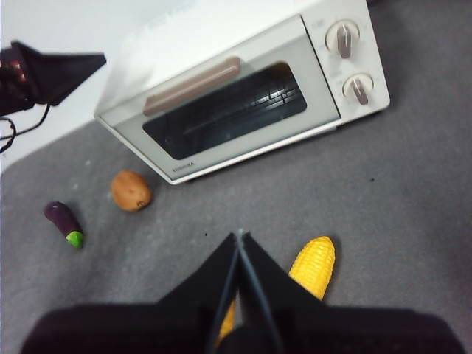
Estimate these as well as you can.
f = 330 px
(1) How far must the jaws travel forward to reach the level of the bumpy yellow corn cob @ column 312, row 267 in meters?
Solution: about 0.177 m
(2) If I want the fingers aimed exactly at the bumpy yellow corn cob @ column 312, row 267, how do I shift them without going forward in meters?
Solution: right: 0.075 m, down: 0.145 m
(3) The handle @ column 214, row 77: left or right of the hand?
Solution: left
(4) you need to point at the handle @ column 214, row 77 - up or down in your camera picture?
Solution: up
